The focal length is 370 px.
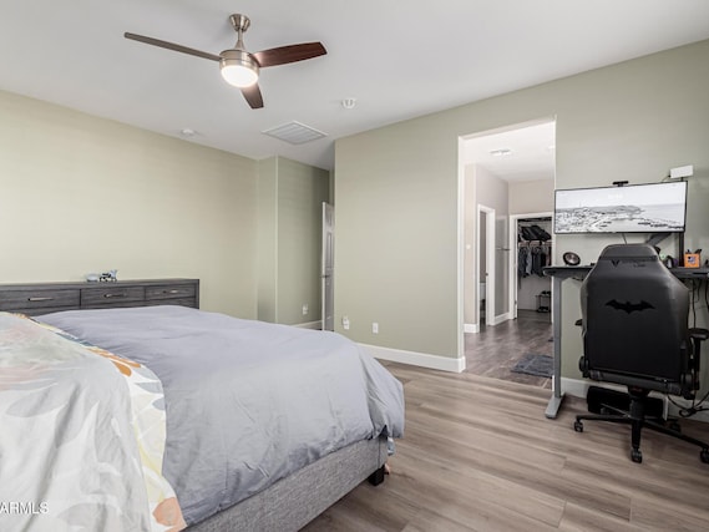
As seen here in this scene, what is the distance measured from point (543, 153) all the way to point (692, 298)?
343 cm

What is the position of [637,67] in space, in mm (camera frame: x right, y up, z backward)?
(2209, 1546, -2869)

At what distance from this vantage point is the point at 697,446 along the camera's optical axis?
2203 millimetres

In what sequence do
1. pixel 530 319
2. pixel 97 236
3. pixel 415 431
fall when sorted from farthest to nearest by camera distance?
pixel 530 319, pixel 97 236, pixel 415 431

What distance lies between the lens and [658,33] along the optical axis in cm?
255

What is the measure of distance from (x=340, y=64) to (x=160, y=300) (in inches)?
123

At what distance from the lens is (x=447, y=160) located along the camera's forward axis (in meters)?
3.86

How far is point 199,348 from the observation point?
61.0 inches

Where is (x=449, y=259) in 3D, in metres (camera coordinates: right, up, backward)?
(0.99, 0.07, -3.85)

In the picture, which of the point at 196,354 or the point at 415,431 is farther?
the point at 415,431

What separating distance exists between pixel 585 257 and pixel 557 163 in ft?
2.75

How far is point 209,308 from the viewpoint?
5.16 m

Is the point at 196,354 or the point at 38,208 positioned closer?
the point at 196,354

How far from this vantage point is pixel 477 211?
609 cm

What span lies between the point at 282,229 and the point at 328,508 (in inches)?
174

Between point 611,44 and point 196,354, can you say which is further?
point 611,44

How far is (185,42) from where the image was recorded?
2.72m

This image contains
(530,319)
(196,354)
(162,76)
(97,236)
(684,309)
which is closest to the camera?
(196,354)

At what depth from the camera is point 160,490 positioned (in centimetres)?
97

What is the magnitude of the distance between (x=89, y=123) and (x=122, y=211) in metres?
0.96

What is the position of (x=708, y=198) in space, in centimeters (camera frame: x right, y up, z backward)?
(250, 48, -259)

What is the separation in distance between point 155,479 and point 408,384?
2.72 m

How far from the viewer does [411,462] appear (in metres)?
2.08
